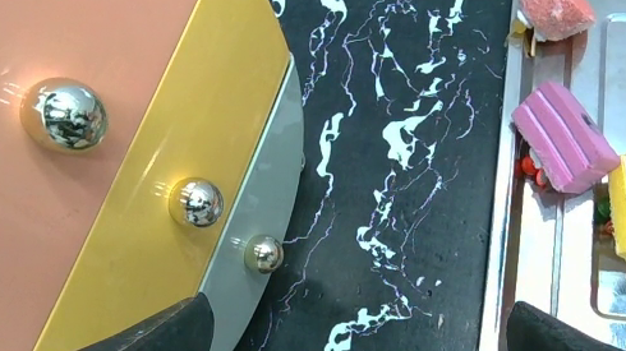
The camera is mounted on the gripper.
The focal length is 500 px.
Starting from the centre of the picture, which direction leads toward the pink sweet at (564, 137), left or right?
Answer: right
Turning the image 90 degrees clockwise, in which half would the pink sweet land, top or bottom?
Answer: bottom
